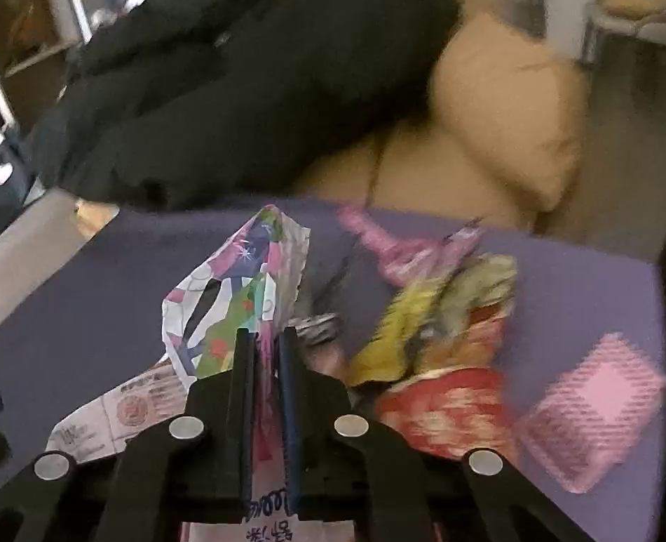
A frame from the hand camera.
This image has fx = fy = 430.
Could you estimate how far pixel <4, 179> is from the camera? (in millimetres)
1301 millimetres.

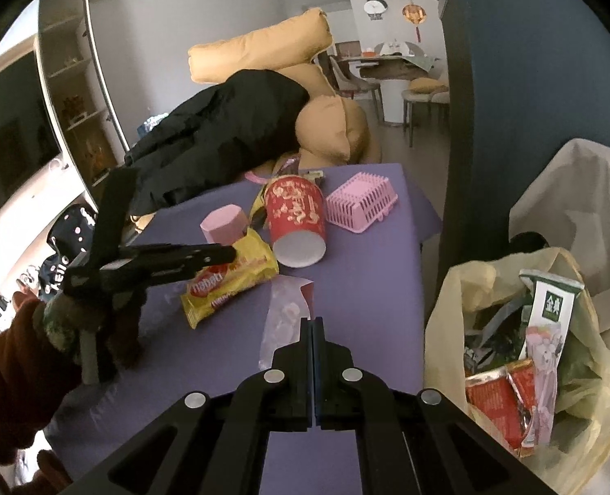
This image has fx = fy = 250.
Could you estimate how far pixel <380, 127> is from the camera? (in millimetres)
2457 millimetres.

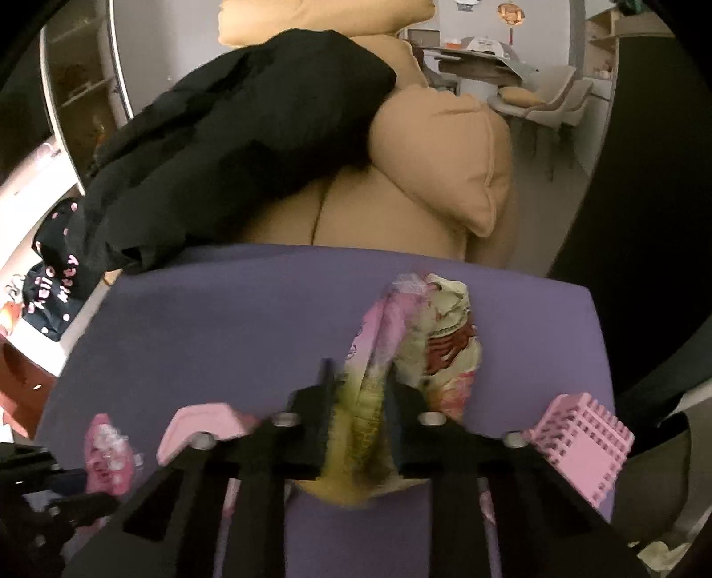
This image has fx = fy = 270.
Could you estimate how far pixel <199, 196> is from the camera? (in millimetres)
247 millimetres.

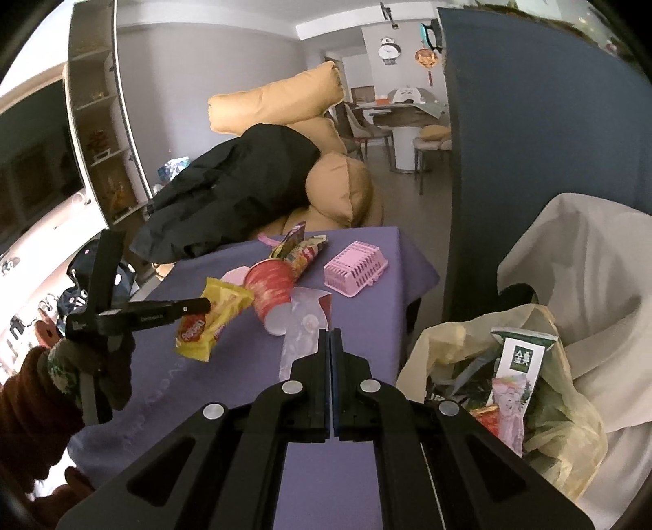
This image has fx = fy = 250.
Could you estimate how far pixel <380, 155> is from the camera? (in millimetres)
3444 millimetres.

